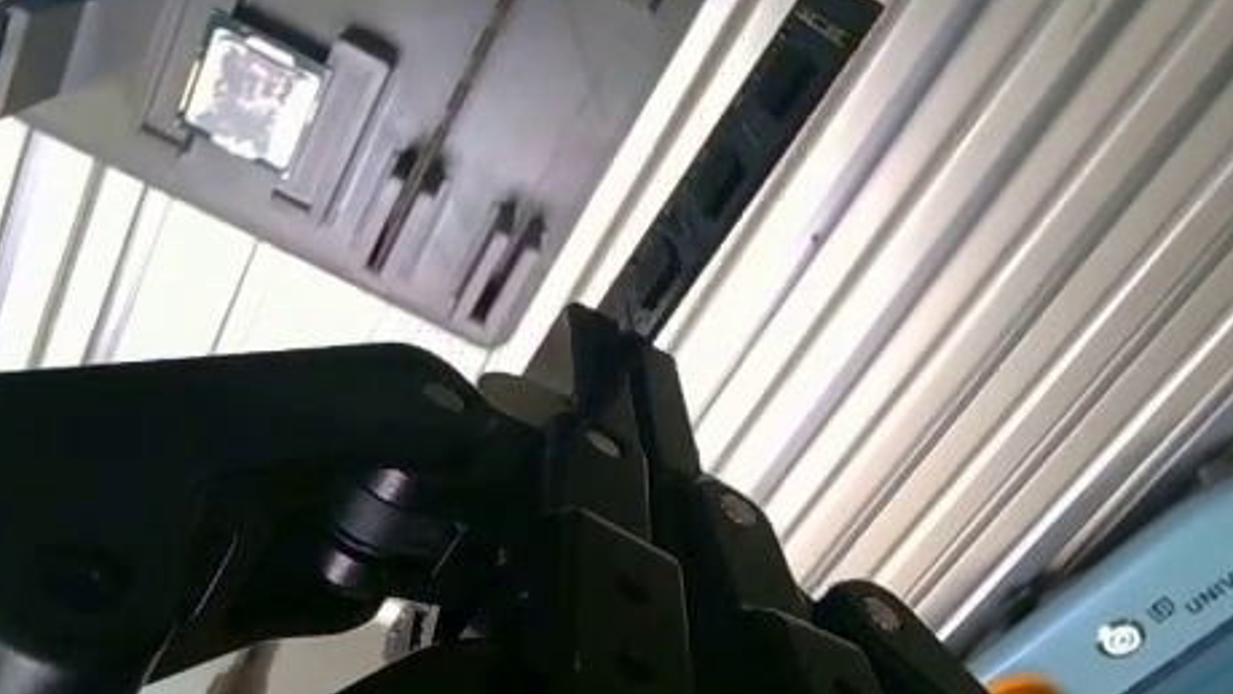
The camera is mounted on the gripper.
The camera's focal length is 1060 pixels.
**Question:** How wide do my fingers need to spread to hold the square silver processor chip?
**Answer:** approx. 35 mm

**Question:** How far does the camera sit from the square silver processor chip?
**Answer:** approx. 311 mm

